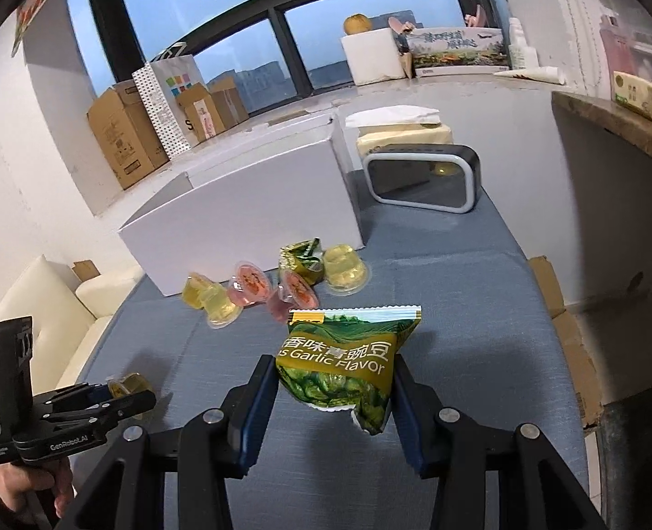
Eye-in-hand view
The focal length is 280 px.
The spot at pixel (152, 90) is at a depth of 69 cm.
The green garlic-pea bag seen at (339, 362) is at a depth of 10 cm.
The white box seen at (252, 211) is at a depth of 26 cm.
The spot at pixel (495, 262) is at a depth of 22 cm.
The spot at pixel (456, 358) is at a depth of 16 cm.
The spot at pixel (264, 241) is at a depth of 29 cm.
